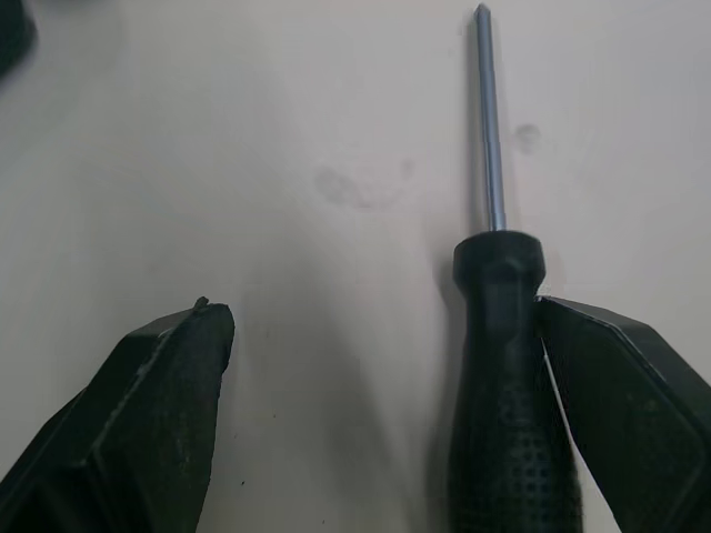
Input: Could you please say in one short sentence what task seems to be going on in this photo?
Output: The gripper seems to be picking up or putting down a screwdriver.
Input: Checking: how far is the black screwdriver near x=511, y=378 from my camera right now?
Output: Estimated at 0.085 metres.
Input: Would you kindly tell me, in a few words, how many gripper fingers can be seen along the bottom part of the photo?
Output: Two gripper fingers
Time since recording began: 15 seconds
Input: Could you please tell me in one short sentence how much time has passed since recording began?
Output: 15 seconds have passed since recording began.
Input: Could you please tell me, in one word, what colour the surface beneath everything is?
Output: White
